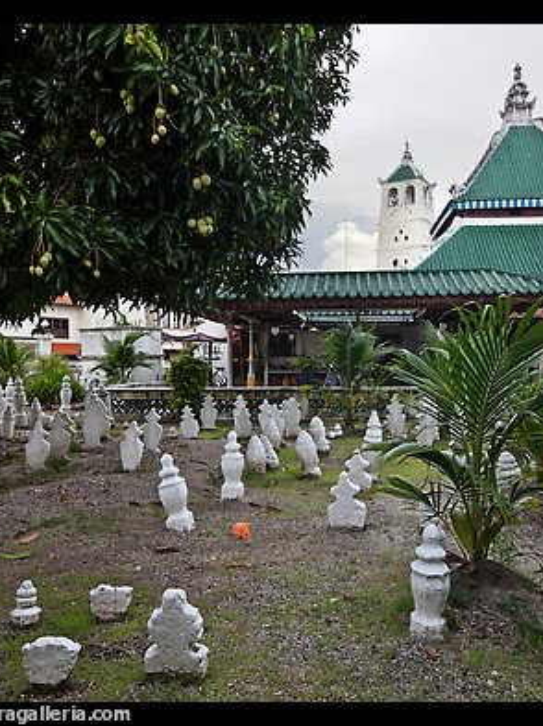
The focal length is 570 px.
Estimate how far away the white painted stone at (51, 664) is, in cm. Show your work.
Edge pixels: (21, 651), (81, 651)
Physical span: about 27.1 cm
Apparent span = 81 - 21 = 60 px
Distance = focal length * physical span / apparent span = 570 * 27.1 / 60 = 257.4 cm
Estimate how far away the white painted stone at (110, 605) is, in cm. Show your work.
Edge pixels: (89, 600), (132, 600)
Physical span: about 25.3 cm
Apparent span = 132 - 89 = 43 px
Distance = focal length * physical span / apparent span = 570 * 25.3 / 43 = 335.4 cm
